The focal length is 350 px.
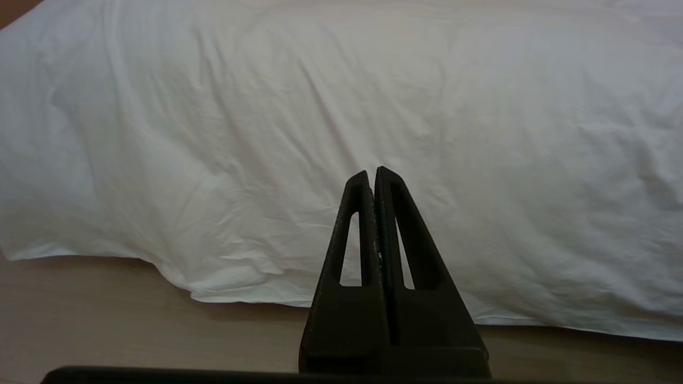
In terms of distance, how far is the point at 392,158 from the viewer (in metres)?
0.477

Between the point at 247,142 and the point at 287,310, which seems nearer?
the point at 247,142

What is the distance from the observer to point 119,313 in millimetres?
793

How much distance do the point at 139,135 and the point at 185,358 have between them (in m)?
0.472

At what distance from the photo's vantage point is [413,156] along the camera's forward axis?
47.5 cm

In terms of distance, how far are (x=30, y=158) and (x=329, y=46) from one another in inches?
21.40

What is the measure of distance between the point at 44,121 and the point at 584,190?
2.716ft

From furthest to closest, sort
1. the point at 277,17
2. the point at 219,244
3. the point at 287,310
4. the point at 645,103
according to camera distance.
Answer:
the point at 287,310 > the point at 219,244 > the point at 277,17 > the point at 645,103

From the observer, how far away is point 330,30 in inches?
19.43

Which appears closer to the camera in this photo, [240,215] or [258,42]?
[258,42]

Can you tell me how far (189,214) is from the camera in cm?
54.8

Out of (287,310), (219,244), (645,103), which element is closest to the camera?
(645,103)

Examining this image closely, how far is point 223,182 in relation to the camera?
54.4 centimetres

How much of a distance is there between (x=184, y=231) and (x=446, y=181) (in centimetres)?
41.0

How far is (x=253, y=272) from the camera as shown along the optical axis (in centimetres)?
59.1

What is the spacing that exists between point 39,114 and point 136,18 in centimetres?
23.3

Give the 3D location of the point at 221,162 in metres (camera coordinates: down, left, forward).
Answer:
(-0.050, 0.185, 0.533)

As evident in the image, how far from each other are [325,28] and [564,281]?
1.661ft

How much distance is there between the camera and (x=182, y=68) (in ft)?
1.649

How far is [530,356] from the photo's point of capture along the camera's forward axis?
2.280 feet

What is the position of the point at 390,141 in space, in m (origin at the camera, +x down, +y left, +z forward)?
(-0.073, -0.064, 0.473)

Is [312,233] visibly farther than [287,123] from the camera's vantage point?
Yes

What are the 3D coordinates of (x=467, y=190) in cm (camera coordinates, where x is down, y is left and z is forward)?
(-0.7, -17.0, 48.0)
